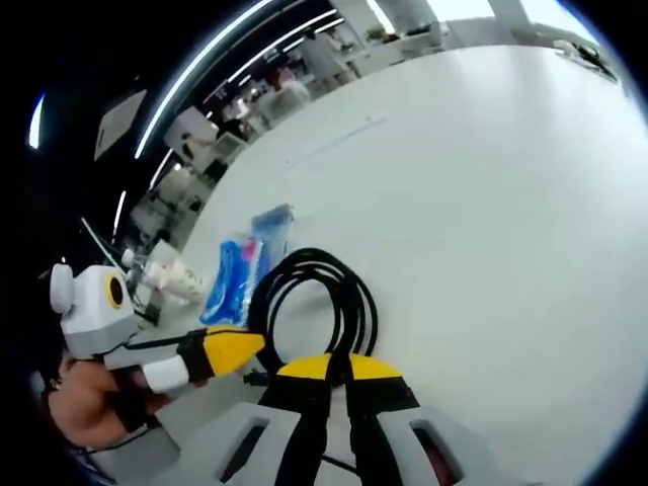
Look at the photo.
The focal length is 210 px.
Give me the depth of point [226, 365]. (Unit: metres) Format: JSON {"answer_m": 0.117}
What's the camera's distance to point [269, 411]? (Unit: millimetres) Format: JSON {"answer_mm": 53}
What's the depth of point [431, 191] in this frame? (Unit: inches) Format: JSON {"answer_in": 7.5}
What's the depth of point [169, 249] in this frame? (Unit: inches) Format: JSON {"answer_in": 60.1}
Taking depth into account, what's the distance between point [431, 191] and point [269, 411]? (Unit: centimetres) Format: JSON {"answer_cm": 21.1}
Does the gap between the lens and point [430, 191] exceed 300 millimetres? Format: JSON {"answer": false}
